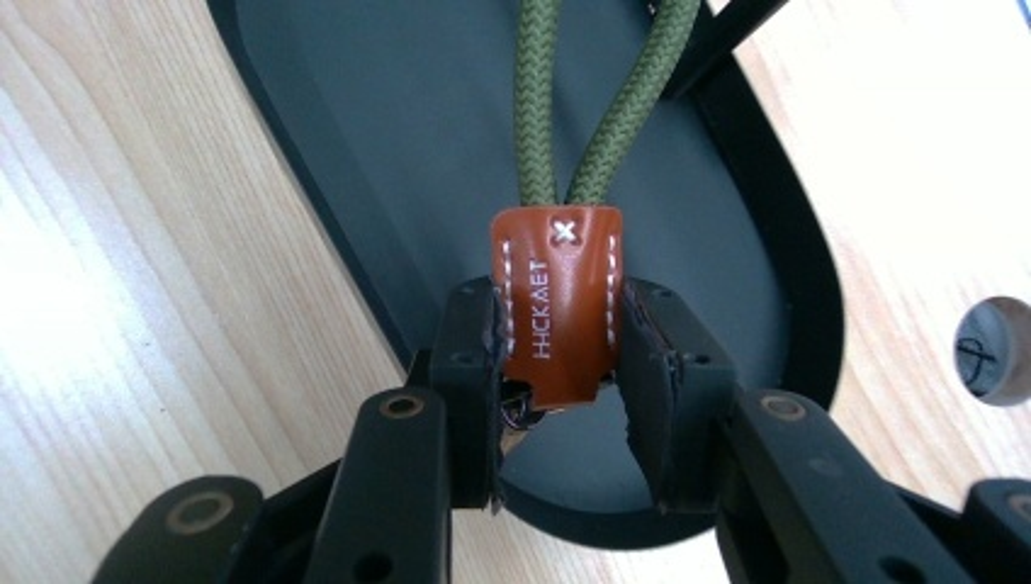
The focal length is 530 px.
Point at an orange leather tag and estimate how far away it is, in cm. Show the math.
Location: (555, 244)
Edge pixels: (556, 208), (556, 407)
Span in pixels = 407 - 208 = 199 px
Physical span: about 3.7 cm
Distance = focal length * physical span / span in pixels = 530 * 3.7 / 199 = 9.9 cm
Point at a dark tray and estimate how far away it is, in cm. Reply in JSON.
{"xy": [378, 79], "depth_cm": 20.1}
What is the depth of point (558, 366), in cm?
9.7
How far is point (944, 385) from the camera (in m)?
0.23
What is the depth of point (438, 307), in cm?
20.2
